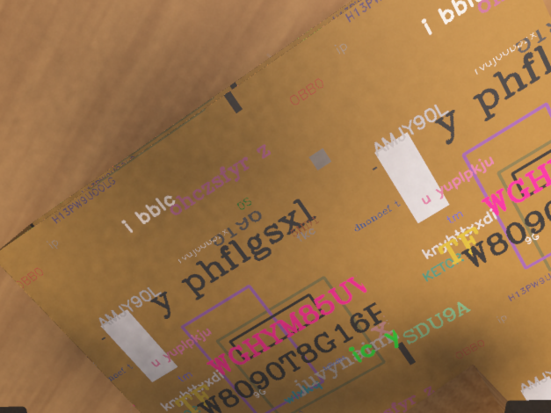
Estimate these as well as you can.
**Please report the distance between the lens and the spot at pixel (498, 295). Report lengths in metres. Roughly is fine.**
0.14 metres

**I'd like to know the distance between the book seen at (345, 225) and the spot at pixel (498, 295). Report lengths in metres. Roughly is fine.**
0.05 metres

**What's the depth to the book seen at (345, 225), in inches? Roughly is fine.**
5 inches

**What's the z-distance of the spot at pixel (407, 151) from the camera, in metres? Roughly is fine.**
0.12 metres

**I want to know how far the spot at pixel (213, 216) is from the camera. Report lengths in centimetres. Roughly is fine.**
13 centimetres

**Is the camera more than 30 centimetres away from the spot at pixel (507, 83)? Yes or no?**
No

